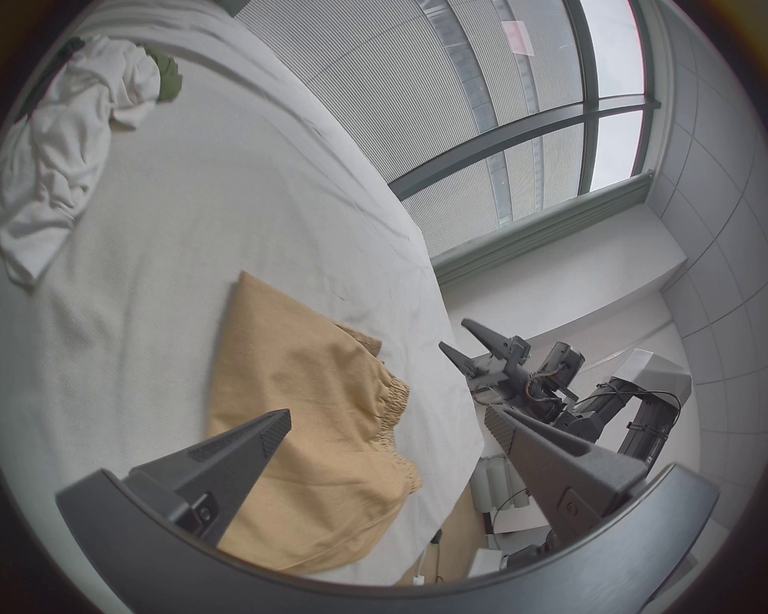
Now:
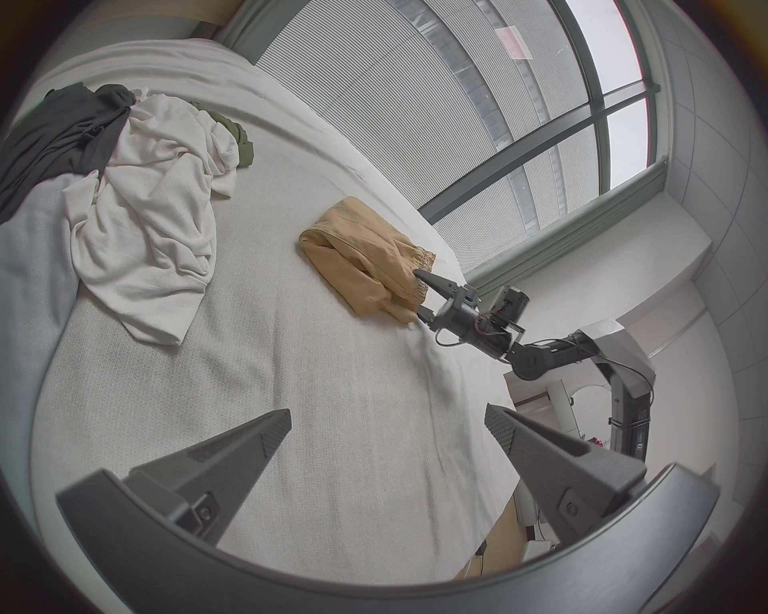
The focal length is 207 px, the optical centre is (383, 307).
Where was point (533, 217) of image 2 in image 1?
[508, 207]
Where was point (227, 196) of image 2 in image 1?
[132, 128]
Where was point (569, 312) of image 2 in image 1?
[533, 306]
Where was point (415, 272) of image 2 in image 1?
moved
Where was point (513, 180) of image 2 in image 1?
[492, 166]
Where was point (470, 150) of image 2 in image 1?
[451, 129]
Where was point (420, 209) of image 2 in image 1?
[391, 183]
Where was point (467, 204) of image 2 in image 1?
[440, 184]
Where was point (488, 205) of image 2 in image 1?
[462, 188]
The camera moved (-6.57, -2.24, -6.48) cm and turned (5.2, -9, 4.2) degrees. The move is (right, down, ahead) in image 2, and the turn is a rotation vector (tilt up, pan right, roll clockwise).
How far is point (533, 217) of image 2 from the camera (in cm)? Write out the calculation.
Match in image 1: (508, 207)
Lens distortion: too large to triangulate
Depth by eye ≈ 135.6 cm
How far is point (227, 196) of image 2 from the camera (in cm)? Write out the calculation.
Match in image 1: (132, 128)
Lens distortion: too large to triangulate
Depth by eye ≈ 19.5 cm
